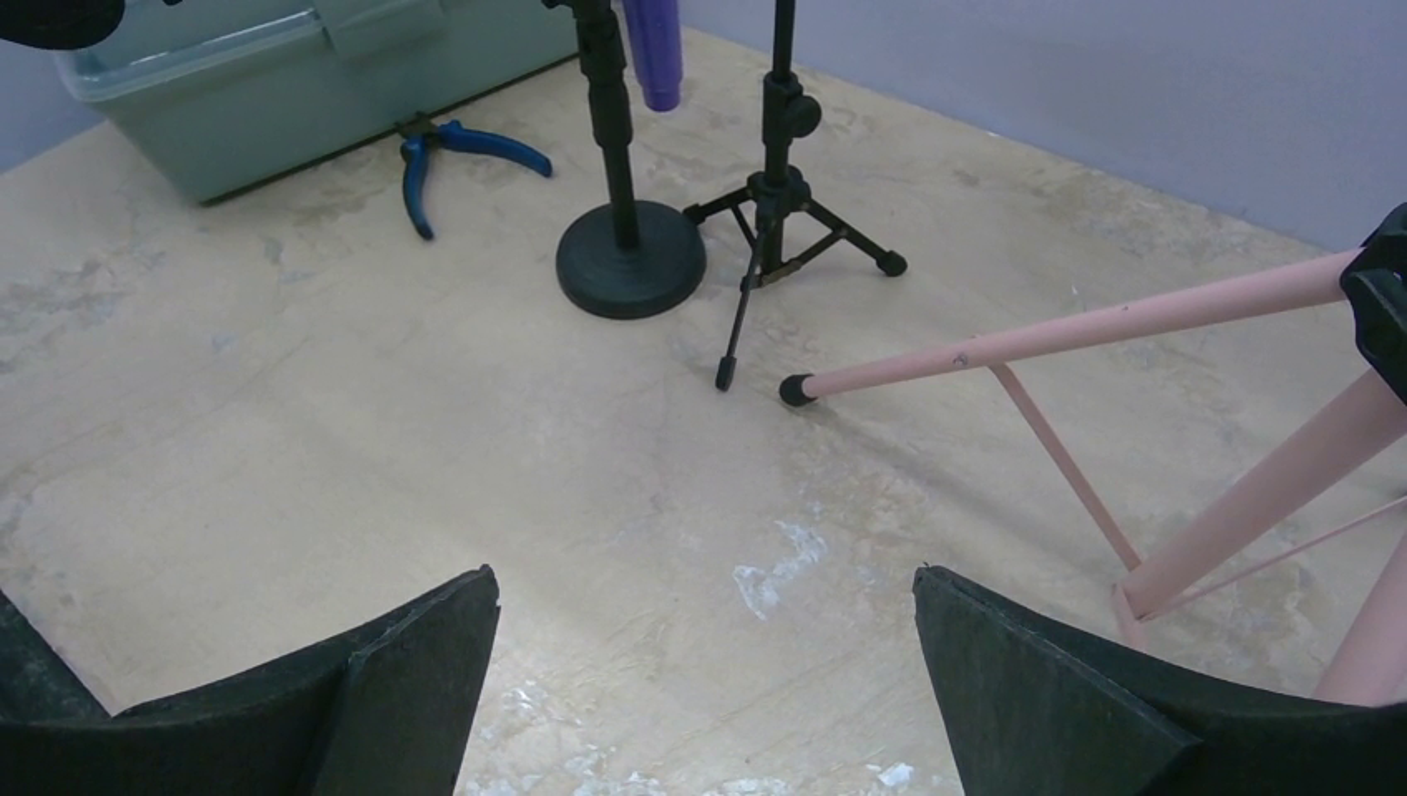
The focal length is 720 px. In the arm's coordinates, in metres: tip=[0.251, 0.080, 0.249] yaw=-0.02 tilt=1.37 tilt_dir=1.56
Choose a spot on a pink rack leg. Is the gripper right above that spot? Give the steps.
Pink rack leg: at (1356, 427)
Spot straight below the gripper: (733, 781)
Offset right in the image ≈ 0.191 m
Offset up in the image ≈ 0.060 m
Image right, in the arm's axes = (cos(yaw), sin(yaw)) = (cos(-0.02), sin(-0.02)) = (1.000, -0.020)
Image up, in the arm's axes = (-sin(yaw), cos(yaw)) = (0.020, 1.000)
Move = offset right × image right + offset up × image up = 0.191 × (1.000, -0.020) + 0.060 × (0.020, 1.000) = (0.192, 0.056) m
Goal = tip + move = (0.251, 0.080) + (0.192, 0.056) = (0.443, 0.136) m
Length of the move = √(0.192² + 0.056²) = 0.200 m
Lined up (within 0.02 m)? 0.200 ≥ 0.02, so no
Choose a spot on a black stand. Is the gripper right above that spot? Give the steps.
Black stand: at (778, 191)
Spot straight below the gripper: (733, 781)
Offset right in the image ≈ 0.038 m
Offset up in the image ≈ 0.306 m
Image right, in the arm's axes = (cos(yaw), sin(yaw)) = (cos(-0.02), sin(-0.02)) = (1.000, -0.020)
Image up, in the arm's axes = (-sin(yaw), cos(yaw)) = (0.020, 1.000)
Move = offset right × image right + offset up × image up = 0.038 × (1.000, -0.020) + 0.306 × (0.020, 1.000) = (0.044, 0.305) m
Goal = tip + move = (0.251, 0.080) + (0.044, 0.305) = (0.295, 0.385) m
Length of the move = √(0.044² + 0.305²) = 0.308 m
Lined up (within 0.02 m)? 0.308 ≥ 0.02, so no
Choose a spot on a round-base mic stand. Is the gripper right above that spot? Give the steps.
Round-base mic stand: at (632, 244)
Spot straight below the gripper: (733, 781)
Offset right in the image ≈ -0.063 m
Offset up in the image ≈ 0.340 m
Image right, in the arm's axes = (cos(yaw), sin(yaw)) = (cos(-0.02), sin(-0.02)) = (1.000, -0.020)
Image up, in the arm's axes = (-sin(yaw), cos(yaw)) = (0.020, 1.000)
Move = offset right × image right + offset up × image up = -0.063 × (1.000, -0.020) + 0.340 × (0.020, 1.000) = (-0.056, 0.341) m
Goal = tip + move = (0.251, 0.080) + (-0.056, 0.341) = (0.195, 0.421) m
Length of the move = √((-0.056)² + 0.341²) = 0.346 m
Lined up (within 0.02 m)? 0.346 ≥ 0.02, so no
